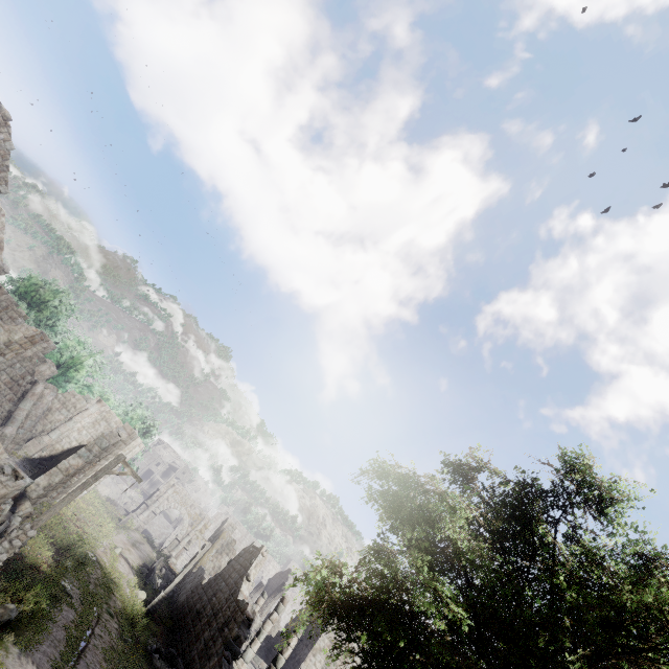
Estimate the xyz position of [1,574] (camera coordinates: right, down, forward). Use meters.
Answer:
(-11.45, 8.25, 11.50)

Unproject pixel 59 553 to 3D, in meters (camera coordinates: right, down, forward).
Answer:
(-13.73, 10.91, 16.67)

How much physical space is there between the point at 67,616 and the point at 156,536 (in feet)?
137

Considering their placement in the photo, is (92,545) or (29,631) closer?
(29,631)

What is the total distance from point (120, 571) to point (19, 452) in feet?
35.9

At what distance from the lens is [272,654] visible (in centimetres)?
2886

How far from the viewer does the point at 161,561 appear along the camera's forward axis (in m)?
32.2

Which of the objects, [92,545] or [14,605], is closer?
[14,605]

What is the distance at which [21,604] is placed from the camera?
11242 mm

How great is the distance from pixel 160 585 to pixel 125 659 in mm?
15549

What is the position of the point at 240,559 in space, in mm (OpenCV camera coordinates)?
(-6472, 15584, 23141)

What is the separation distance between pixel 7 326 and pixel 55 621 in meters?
11.0

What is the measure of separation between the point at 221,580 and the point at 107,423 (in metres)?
16.7

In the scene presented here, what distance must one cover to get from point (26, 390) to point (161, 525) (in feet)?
119

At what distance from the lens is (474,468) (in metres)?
11.8

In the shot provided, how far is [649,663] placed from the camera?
18.4 ft

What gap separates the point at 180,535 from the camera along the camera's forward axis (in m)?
40.0

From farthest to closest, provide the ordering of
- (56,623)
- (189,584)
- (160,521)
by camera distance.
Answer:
(160,521), (189,584), (56,623)

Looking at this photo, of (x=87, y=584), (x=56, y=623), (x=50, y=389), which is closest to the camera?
(x=56, y=623)

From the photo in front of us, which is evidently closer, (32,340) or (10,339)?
(10,339)

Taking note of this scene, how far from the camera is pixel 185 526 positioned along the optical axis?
40625 mm

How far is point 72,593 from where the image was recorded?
14422mm

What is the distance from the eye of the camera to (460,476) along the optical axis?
1219cm
